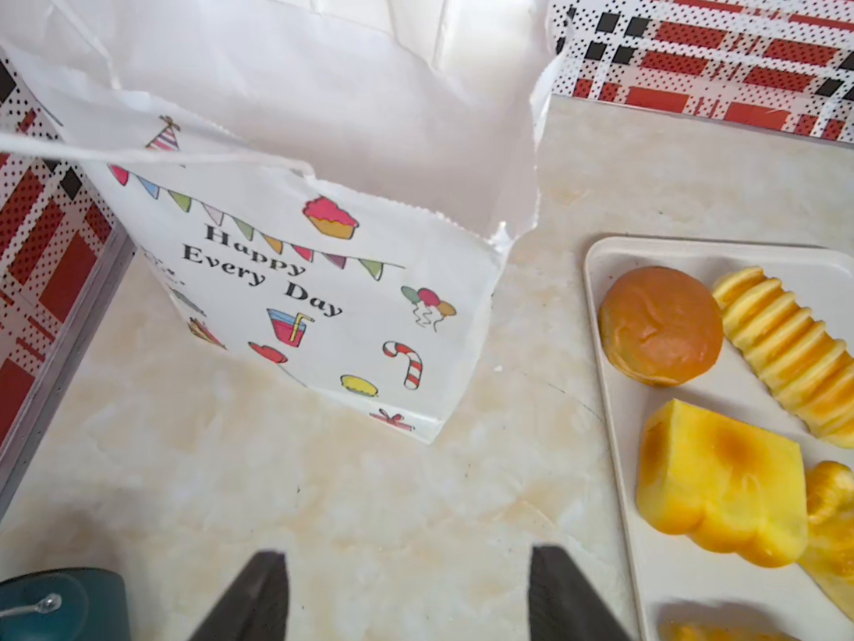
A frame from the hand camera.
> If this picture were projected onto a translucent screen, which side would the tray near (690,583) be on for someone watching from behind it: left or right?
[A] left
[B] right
A
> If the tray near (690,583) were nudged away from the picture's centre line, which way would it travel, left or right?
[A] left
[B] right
B
